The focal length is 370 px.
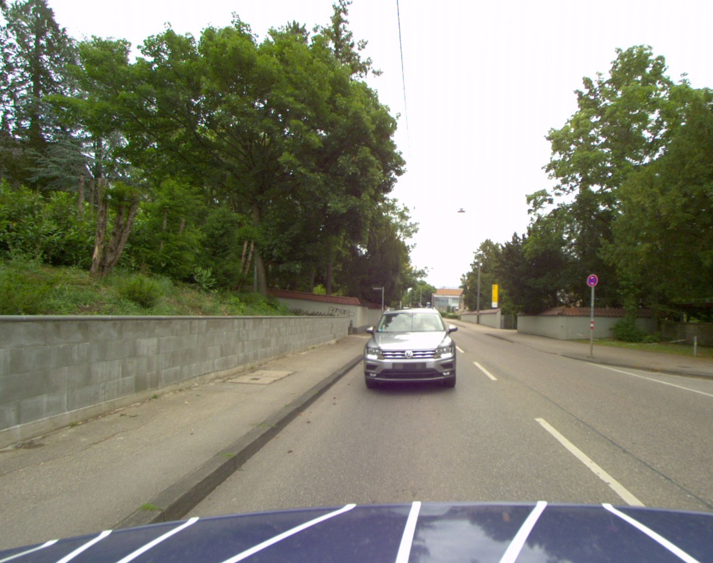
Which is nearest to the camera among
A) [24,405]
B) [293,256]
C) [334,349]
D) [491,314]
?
[24,405]

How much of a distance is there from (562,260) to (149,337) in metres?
23.4

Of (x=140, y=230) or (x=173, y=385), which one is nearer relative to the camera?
(x=173, y=385)

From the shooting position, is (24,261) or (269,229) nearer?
(24,261)

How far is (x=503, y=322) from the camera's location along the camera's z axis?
37568 millimetres

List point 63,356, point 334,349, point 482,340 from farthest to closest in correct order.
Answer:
point 482,340, point 334,349, point 63,356

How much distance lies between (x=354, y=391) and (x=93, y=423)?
428 centimetres

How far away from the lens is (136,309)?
313 inches

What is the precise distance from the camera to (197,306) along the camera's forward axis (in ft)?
36.4

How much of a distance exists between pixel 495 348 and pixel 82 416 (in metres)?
15.2

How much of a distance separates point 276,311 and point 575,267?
65.1 ft

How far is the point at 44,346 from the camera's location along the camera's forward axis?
4.43 meters

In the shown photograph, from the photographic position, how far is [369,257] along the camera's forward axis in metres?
26.7

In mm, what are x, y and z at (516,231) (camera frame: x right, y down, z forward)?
(11645, -3616, 25669)

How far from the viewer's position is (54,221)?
9371mm

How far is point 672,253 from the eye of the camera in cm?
1221

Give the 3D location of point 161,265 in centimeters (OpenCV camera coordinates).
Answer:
(-486, -36, 1062)

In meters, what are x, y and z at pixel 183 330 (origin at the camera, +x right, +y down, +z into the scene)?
(-2.79, 0.85, 6.72)

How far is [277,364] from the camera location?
415 inches

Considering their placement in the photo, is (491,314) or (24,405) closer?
(24,405)

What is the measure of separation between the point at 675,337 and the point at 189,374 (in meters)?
23.9

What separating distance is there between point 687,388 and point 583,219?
1618 centimetres

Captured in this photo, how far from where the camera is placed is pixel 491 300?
4502cm
